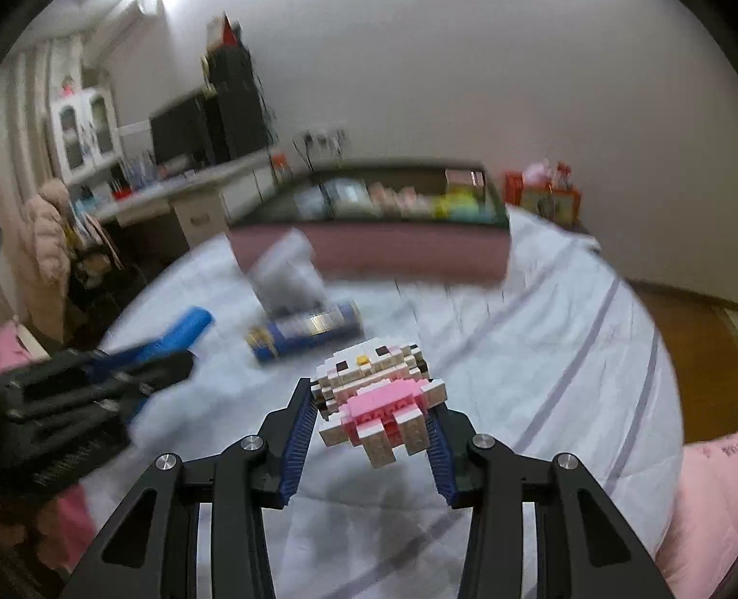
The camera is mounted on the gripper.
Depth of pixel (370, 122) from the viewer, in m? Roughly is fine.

About 1.19 m

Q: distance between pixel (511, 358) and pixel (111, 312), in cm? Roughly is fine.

About 203 cm

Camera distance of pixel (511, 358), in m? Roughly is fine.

About 0.17 m

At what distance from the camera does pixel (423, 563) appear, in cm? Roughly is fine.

About 8 cm

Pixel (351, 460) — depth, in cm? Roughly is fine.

About 13 cm

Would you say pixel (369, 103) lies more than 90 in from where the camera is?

No

